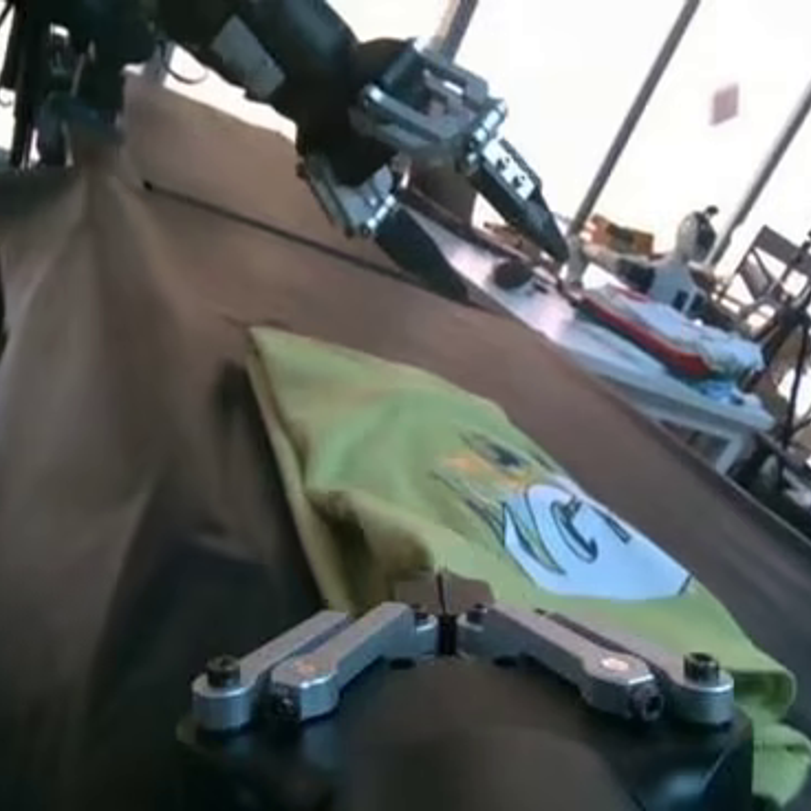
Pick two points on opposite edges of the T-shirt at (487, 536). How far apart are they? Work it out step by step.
True span ~ 24.0 cm
Edges: (271, 441), (781, 666)
Apparent span = sqrt((781 - 271)**2 + (666 - 441)**2) = 557 px
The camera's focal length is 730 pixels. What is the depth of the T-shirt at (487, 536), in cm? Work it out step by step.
Distance = focal length * true span / apparent span = 730 * 24.0 / 557 = 31.5 cm
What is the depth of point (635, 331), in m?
1.225
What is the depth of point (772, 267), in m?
4.922
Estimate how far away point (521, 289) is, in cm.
122.2
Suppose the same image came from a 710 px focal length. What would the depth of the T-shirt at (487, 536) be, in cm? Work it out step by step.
Distance = focal length * true span / apparent span = 710 * 24.0 / 557 = 30.6 cm
